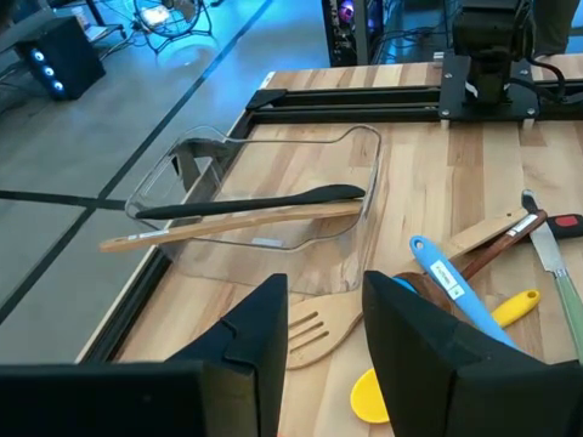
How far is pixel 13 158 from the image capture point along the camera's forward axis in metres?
2.660

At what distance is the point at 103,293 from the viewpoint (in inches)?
64.28

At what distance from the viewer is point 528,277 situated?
37.8 centimetres

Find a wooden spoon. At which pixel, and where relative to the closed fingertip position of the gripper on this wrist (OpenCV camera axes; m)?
(220, 227), offset (-0.084, -0.011, 0.298)

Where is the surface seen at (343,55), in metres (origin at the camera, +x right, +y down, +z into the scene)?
(0.313, -0.987, 2.379)

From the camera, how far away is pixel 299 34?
3.102 metres

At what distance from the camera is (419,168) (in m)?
0.519

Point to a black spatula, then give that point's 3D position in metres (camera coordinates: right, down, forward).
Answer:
(254, 203), at (-0.042, -0.017, 0.444)

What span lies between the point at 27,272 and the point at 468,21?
6.711 feet

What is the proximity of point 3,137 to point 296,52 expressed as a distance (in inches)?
89.78

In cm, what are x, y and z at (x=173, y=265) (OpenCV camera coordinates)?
(-14.7, 5.8, 48.9)

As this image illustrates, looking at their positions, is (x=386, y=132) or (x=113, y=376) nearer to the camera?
(x=113, y=376)

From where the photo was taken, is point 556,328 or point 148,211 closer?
point 556,328

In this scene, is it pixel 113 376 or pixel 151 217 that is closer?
pixel 113 376

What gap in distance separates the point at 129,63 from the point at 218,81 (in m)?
1.167

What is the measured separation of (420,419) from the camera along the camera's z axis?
7.0cm

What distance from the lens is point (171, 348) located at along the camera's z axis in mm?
406

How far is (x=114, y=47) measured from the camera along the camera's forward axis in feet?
12.050

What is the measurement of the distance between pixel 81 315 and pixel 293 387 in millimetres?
1504
